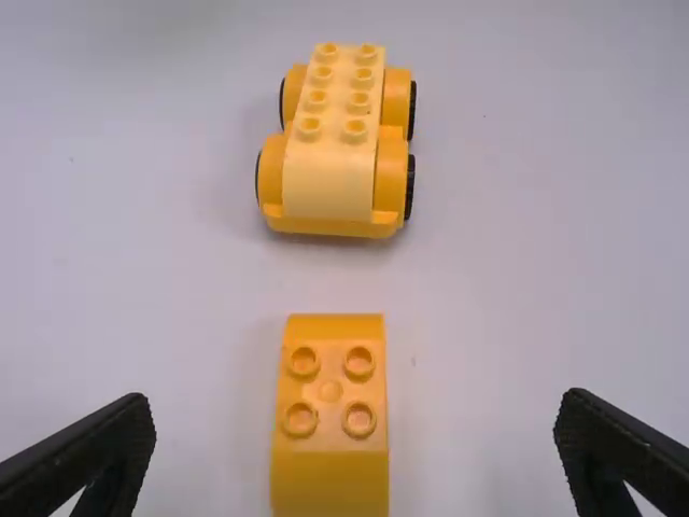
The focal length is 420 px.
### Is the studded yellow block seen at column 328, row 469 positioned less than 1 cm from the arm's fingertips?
no

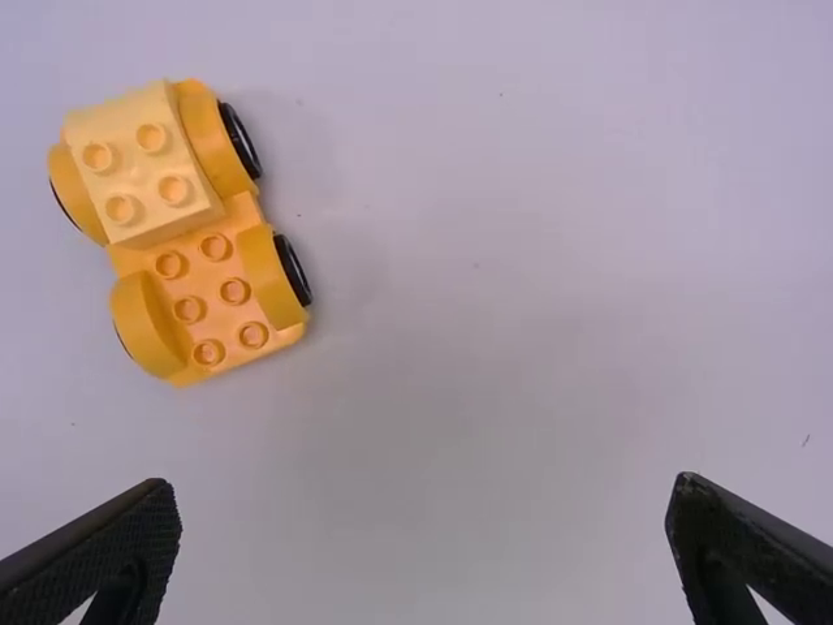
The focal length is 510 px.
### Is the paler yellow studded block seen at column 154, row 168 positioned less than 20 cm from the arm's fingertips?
yes

